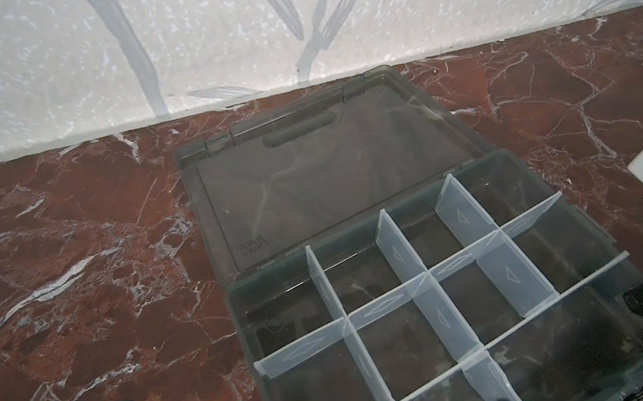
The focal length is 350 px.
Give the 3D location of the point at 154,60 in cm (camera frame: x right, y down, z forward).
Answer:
(-20.7, -16.0, 43.8)

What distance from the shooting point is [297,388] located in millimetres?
273

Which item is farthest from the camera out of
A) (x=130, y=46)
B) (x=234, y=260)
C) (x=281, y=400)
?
(x=130, y=46)

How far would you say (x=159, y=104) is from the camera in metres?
0.478

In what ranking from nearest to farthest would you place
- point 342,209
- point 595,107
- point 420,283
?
point 420,283 < point 342,209 < point 595,107

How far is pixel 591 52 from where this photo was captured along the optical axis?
1.658 ft

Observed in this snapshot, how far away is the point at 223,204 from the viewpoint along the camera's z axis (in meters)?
0.379

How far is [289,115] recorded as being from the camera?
1.476ft

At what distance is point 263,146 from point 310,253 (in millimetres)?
165

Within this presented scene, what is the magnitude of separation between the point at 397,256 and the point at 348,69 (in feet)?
1.016

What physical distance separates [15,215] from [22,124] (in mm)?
130

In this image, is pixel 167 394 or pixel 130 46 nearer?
pixel 167 394

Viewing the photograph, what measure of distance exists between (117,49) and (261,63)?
171 mm

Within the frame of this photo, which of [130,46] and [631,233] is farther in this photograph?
[130,46]

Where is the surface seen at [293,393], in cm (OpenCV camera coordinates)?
(-2.2, 14.6, 27.1)

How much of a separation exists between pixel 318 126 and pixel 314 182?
8.4cm

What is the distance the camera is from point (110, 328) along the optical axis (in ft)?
1.008

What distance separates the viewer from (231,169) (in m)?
0.405

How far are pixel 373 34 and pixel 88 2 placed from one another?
0.343 metres

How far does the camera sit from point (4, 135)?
0.447 meters

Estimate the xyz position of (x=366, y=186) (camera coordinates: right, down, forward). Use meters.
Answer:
(0.050, -0.014, 0.384)

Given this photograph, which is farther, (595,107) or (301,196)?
(595,107)

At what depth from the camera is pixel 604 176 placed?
387 mm
